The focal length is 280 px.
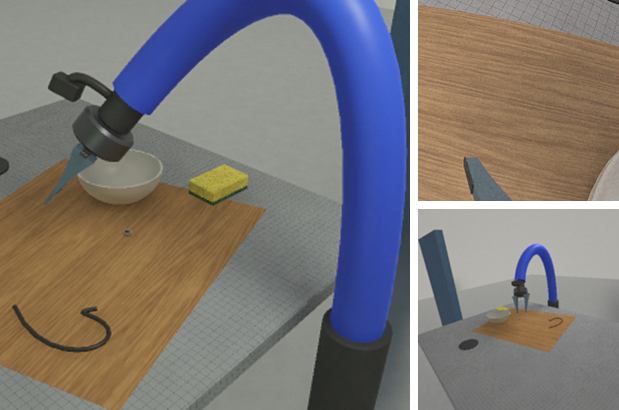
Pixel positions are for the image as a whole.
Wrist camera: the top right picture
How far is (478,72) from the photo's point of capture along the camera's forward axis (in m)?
0.262

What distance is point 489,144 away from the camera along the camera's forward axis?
0.240m

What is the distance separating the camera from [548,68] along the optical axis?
27.4 centimetres

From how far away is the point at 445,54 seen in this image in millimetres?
264

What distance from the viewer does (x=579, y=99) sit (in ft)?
0.877
